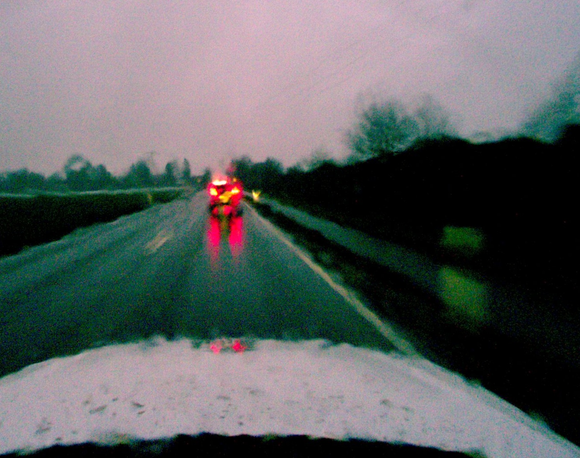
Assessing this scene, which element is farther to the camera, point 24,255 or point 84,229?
point 84,229

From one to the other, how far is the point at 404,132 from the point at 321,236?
21.9 meters

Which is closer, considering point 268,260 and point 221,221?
point 268,260

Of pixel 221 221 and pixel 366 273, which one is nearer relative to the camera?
pixel 366 273

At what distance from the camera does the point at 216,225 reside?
21.3 m

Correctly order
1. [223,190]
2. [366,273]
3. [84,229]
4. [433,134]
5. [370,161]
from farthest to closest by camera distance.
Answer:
[433,134]
[370,161]
[223,190]
[84,229]
[366,273]

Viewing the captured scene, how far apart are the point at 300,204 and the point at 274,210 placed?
978 centimetres

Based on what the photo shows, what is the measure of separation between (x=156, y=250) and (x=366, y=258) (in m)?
4.73

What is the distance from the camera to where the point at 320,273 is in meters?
7.30

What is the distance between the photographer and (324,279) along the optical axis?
22.9 ft

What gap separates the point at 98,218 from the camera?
63.4 ft

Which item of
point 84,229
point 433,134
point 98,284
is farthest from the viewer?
point 433,134

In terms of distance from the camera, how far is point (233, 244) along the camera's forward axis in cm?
2153

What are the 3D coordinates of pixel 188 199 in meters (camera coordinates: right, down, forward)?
(-5.17, -1.48, 20.97)

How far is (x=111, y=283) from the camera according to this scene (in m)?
6.33

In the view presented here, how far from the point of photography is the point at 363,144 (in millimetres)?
27982

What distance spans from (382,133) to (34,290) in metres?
24.3

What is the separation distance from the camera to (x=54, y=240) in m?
11.8

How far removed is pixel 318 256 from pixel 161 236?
4989 mm

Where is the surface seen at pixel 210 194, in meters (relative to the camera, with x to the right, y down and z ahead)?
(-4.08, -1.72, 21.19)

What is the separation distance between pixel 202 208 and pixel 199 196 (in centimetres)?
66

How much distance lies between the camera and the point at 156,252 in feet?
31.4

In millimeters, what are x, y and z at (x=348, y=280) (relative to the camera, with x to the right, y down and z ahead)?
(920, 802, 7138)
